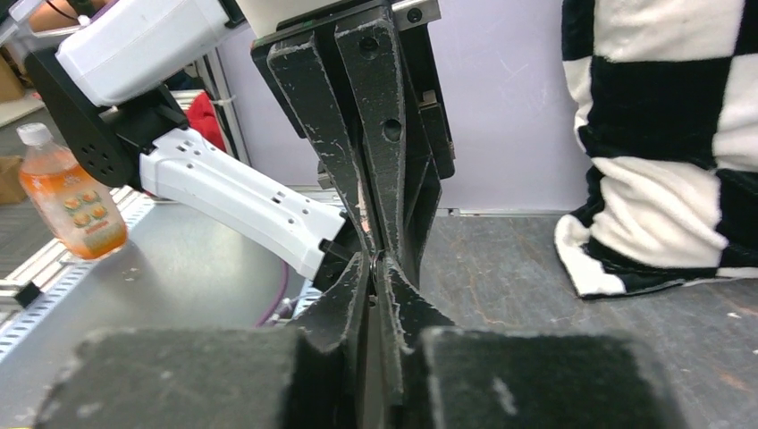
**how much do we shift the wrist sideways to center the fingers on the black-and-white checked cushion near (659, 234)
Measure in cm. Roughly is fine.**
33 centimetres right

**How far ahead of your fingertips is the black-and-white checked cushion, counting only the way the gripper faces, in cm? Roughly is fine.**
18 centimetres

